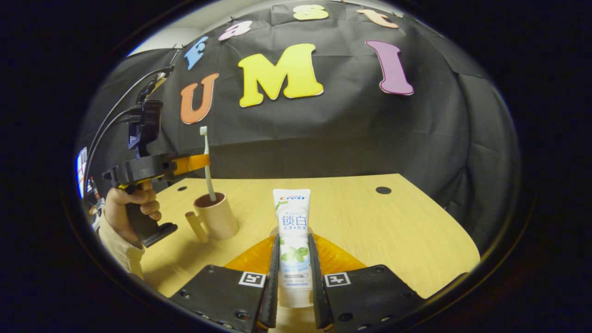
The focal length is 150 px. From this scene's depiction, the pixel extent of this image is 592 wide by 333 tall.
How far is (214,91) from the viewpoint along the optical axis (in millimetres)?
562

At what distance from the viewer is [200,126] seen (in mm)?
624

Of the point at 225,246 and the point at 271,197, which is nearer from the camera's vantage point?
the point at 225,246

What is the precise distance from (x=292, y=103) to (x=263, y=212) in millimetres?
442

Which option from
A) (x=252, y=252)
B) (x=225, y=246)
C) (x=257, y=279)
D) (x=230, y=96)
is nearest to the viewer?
(x=257, y=279)

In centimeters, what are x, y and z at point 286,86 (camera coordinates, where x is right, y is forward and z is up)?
(-4.2, 49.2, 36.8)

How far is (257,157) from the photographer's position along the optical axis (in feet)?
1.997

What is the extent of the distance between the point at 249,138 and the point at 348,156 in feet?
1.337

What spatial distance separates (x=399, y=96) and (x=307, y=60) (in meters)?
0.390

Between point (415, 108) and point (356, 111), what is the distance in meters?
0.260

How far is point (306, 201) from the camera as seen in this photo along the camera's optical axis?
0.161 m

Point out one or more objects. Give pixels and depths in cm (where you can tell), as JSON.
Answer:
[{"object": "white toothpaste tube", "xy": [291, 214], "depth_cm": 14.3}, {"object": "toothbrush", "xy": [209, 182]}, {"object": "tan cup", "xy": [217, 217], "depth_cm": 24.6}, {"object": "wooden desktop", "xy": [370, 231], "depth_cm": 26.4}]

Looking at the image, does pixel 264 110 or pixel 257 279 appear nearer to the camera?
pixel 257 279

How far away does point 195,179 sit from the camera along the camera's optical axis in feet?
2.236

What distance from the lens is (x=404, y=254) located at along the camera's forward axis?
171 mm

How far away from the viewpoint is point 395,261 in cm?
16.5

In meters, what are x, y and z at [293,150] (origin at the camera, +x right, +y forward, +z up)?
(-0.014, 0.570, 0.086)

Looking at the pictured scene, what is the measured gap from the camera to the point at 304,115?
0.512m
